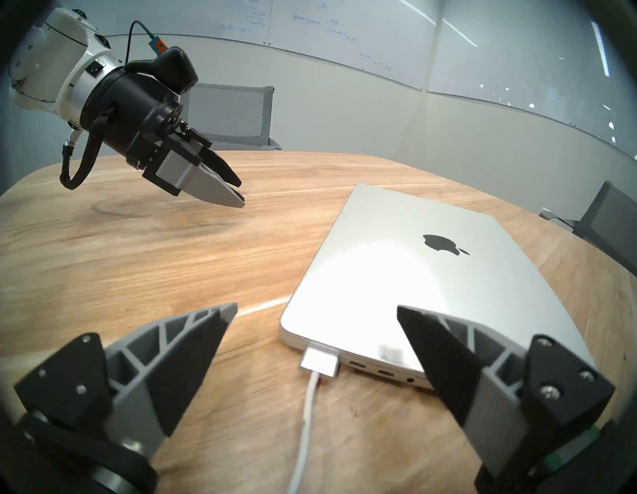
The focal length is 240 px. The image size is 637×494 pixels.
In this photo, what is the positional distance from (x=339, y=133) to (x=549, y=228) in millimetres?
2042

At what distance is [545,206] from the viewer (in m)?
1.730

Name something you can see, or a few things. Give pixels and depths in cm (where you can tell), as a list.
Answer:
- charging cable [308,406]
- MacBook [427,275]: 18.4 cm

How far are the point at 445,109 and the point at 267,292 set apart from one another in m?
2.938

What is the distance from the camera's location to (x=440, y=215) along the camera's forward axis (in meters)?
0.314

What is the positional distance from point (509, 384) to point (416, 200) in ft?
1.081

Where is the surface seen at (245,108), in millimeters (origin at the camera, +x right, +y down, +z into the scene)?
(-347, -662, 1146)

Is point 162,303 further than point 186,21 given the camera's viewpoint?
No

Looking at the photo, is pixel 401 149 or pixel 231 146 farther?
pixel 401 149

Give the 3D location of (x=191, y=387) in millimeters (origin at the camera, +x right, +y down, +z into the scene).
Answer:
(-42, 49, 74)

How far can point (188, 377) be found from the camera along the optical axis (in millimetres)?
73

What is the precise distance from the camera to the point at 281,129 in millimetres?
1897

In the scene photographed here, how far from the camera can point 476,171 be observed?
2.191 metres

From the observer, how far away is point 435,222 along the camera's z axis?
0.286m

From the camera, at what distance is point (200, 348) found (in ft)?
0.267

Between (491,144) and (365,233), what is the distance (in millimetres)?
2565

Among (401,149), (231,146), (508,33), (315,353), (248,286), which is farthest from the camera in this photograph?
(401,149)

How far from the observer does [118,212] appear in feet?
0.775
